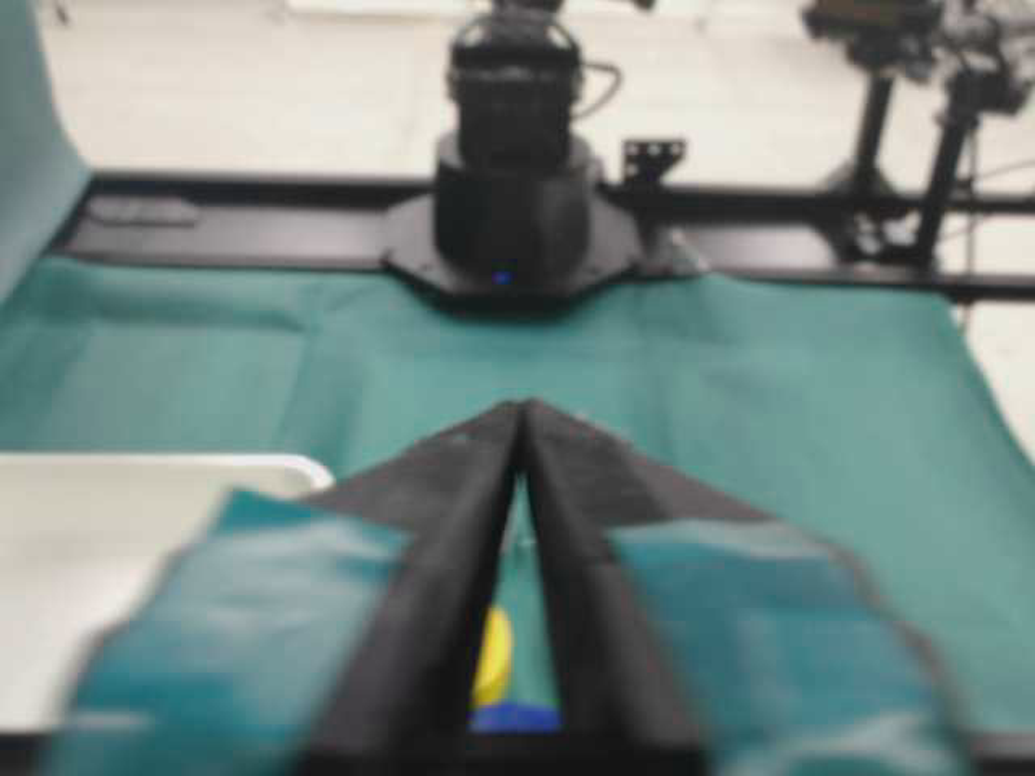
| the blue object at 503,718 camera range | 426 millimetres. |
